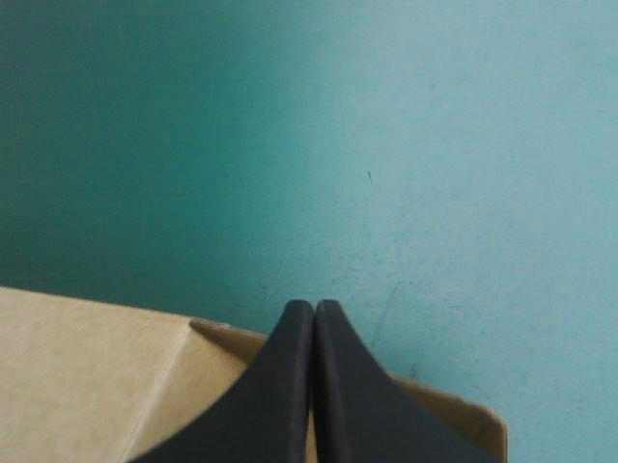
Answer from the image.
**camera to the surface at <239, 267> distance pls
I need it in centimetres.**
Around 37 centimetres.

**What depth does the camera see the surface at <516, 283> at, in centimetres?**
Around 33 centimetres.

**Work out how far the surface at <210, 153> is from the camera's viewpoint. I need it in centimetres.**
Around 41 centimetres.

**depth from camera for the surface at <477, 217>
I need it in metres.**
Around 0.34 metres.

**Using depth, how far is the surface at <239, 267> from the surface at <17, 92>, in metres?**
Around 0.30 metres.

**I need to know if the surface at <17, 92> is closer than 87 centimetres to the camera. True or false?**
True.

